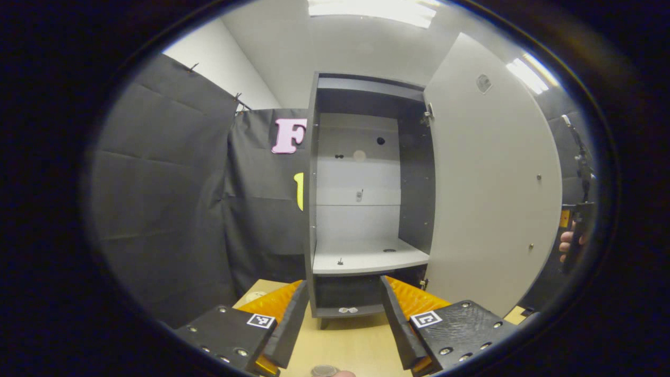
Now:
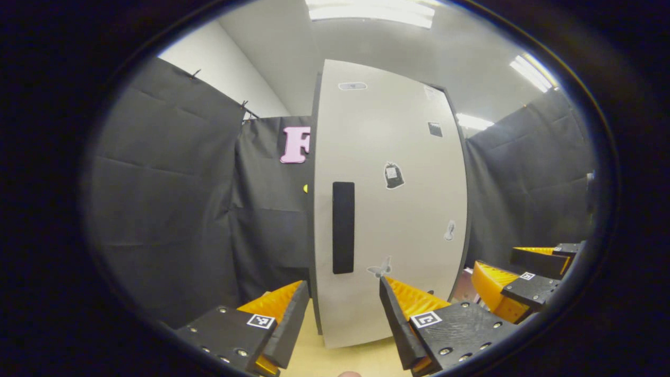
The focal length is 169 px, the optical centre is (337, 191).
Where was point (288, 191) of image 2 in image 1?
[279, 180]
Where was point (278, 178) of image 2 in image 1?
[270, 168]
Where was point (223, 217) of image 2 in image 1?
[216, 206]
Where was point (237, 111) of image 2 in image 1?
[230, 103]
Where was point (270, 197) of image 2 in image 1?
[262, 186]
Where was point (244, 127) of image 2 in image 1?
[237, 118]
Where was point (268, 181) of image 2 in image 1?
[260, 171]
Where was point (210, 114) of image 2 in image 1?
[207, 104]
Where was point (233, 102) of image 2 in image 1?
[227, 95]
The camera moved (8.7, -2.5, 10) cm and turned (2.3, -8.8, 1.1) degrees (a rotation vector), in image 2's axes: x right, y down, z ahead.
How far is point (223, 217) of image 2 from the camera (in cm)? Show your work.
Match in image 1: (216, 206)
Lens distortion: too large to triangulate
Depth ≈ 86.5 cm
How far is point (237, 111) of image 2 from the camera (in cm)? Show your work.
Match in image 1: (230, 103)
Lens distortion: too large to triangulate
Depth ≈ 102.8 cm
